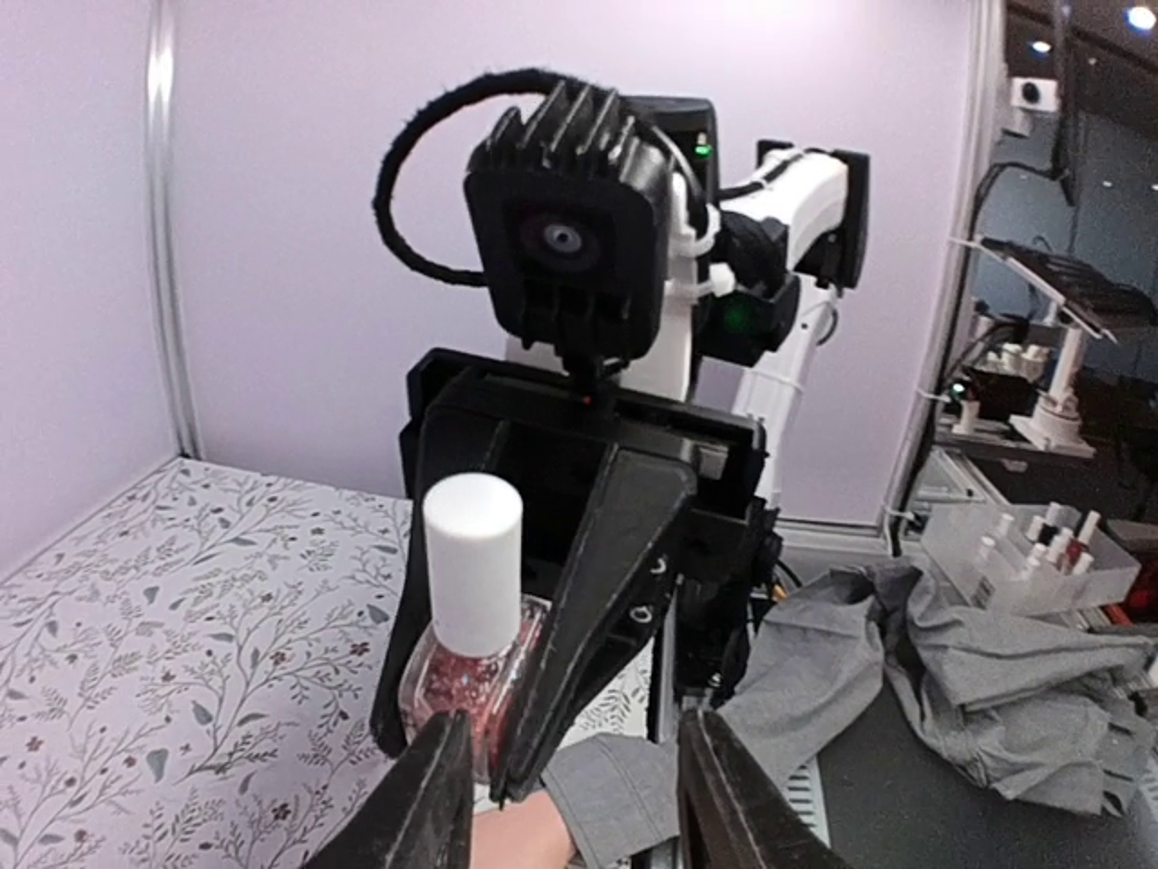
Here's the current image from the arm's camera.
What's the range from the camera to the bottle seen at x=467, y=661? Reply in plain English. Answer: The camera sees the bottle seen at x=467, y=661 at a depth of 105 mm.
Width across the white brush cap seen at x=473, y=511, please. Reply in plain English. Answer: Side to side, the width of the white brush cap seen at x=473, y=511 is about 15 mm.
